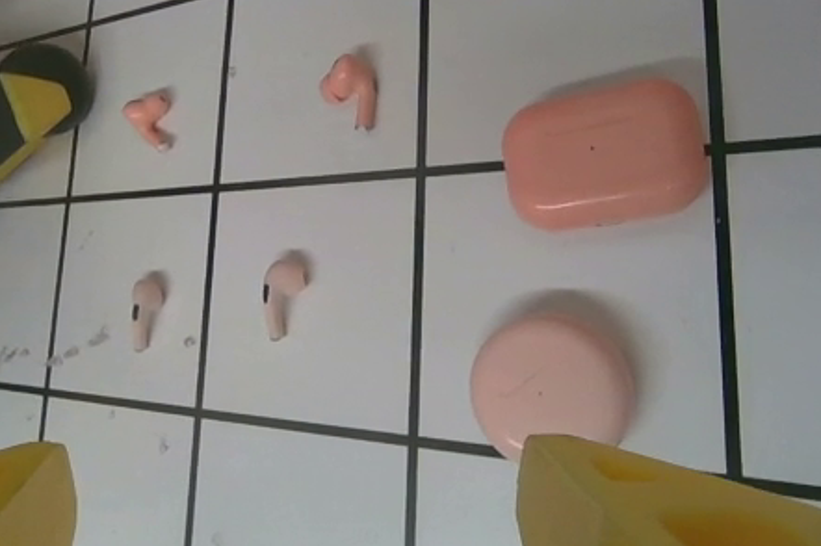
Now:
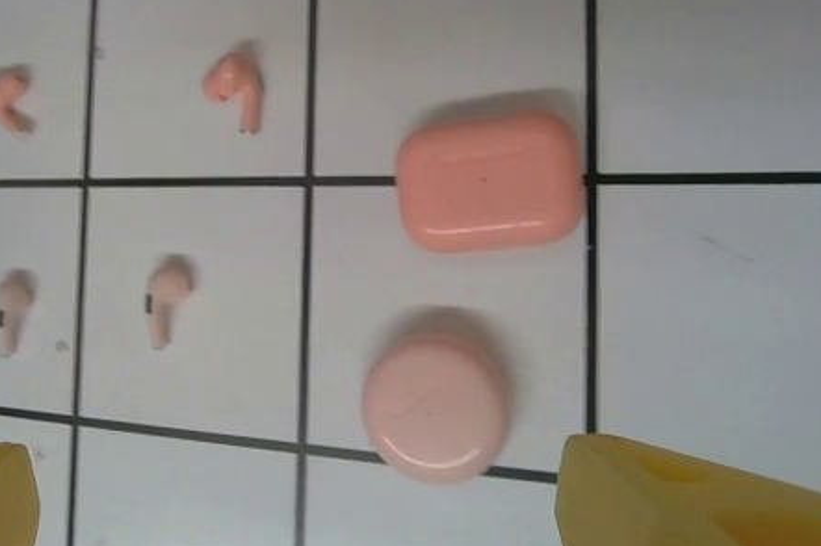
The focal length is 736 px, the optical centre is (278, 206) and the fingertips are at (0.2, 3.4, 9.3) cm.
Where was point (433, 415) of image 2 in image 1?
[545, 393]
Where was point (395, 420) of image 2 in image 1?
[504, 399]
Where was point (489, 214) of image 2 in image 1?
[599, 183]
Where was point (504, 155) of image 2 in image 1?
[613, 122]
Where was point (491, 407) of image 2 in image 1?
[612, 388]
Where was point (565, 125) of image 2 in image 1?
[681, 90]
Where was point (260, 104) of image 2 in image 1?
[375, 102]
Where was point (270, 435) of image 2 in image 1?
[381, 427]
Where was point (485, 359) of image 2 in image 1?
[604, 339]
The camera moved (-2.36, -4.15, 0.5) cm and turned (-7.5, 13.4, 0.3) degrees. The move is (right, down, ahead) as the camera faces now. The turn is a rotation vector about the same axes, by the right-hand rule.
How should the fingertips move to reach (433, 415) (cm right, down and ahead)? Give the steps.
Same point in image 1: (545, 393)
Lens distortion: small
Corrected for the turn = (545, 393) rotated by (7.5, -13.4, -0.3) degrees = (359, 285)
Disparity in y = 285 − 415 = -130 px
Pixels from centre = 285 − 206 = 79 px
Depth = (focal length × move down − pixels from centre × move ahead) ÷ disparity = (736 × (-4.15) − 79 × 0.5) ÷ (-130) = (-3054.4 − 39.5) ÷ (-130) = -3093.9 ÷ (-130) = 23.8 cm
Right of the camera = (x − centre x) × depth ÷ focal length = (433 − 278) × 23.8 ÷ 736 = 5.0 cm
Down from the camera = (y − centre y) × depth ÷ focal length = (415 − 206) × 23.8 ÷ 736 = 6.8 cm
Offset = (right, down, depth) − fingertips = (5.0, 6.8, 23.8) − (0.2, 3.4, 9.3) = (4.8, 3.4, 14.5) cm
If I closed now, would that point be between the fingertips? no
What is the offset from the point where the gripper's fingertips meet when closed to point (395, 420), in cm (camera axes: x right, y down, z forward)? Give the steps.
Same point in image 1: (504, 399)
Lens distortion: small
Corrected for the turn = (504, 399) rotated by (7.5, -13.4, -0.3) degrees = (323, 292)
Disparity in y = 292 − 420 = -128 px
Pixels from centre = 292 − 206 = 86 px
Depth = (focal length × move down − pixels from centre × move ahead) ÷ disparity = (736 × (-4.15) − 86 × 0.5) ÷ (-128) = (-3054.4 − 43) ÷ (-128) = -3097.4 ÷ (-128) = 24.2 cm
Right of the camera = (x − centre x) × depth ÷ focal length = (395 − 278) × 24.2 ÷ 736 = 3.8 cm
Down from the camera = (y − centre y) × depth ÷ focal length = (420 − 206) × 24.2 ÷ 736 = 7.0 cm
Offset = (right, down, depth) − fingertips = (3.8, 7.0, 24.2) − (0.2, 3.4, 9.3) = (3.6, 3.6, 14.9) cm
If I closed now, would that point be between the fingertips? no
